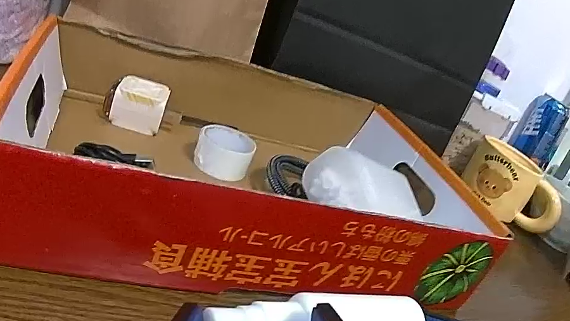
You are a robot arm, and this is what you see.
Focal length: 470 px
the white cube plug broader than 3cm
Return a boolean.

True

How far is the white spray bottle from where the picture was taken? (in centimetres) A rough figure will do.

17cm

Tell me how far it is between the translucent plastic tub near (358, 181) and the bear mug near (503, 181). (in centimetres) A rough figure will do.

32cm

